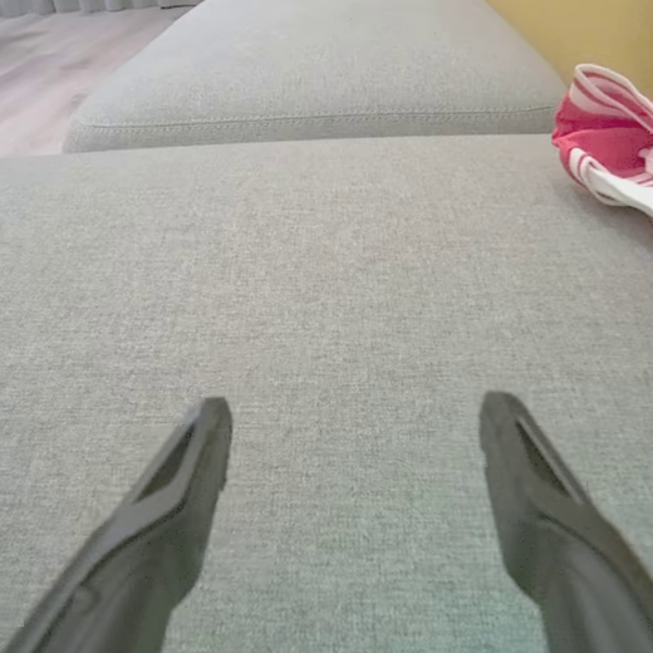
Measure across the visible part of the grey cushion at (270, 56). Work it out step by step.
Actual span ≈ 48.0 cm
Endpoints: (129, 62), (530, 46)
Span in the image = √((530 − 129)² + (62 − 46)²) = 401 px
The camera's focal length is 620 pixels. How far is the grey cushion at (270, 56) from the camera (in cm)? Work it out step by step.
Distance = focal length × actual span / span in the image = 620 × 48.0 / 401 = 74.2 cm
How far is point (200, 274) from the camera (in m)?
0.263
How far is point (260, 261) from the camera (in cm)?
27.0
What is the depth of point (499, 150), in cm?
39.2
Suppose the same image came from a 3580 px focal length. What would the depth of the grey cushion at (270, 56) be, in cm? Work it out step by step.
Distance = focal length × actual span / span in the image = 3580 × 48.0 / 401 = 428.5 cm
